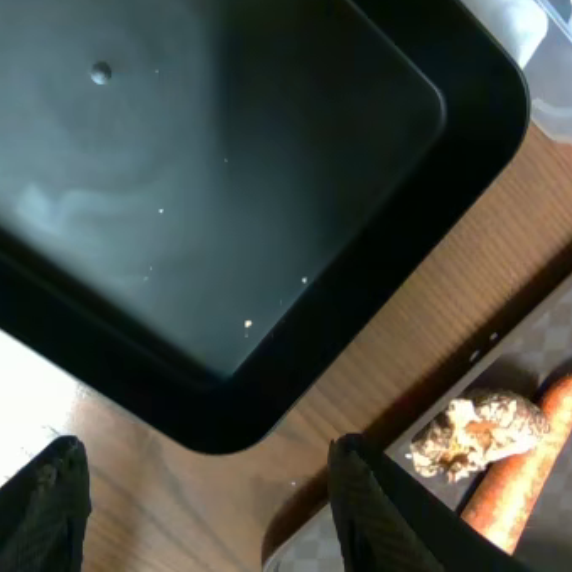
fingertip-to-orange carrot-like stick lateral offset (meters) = 0.15 right
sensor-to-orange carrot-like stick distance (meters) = 0.27
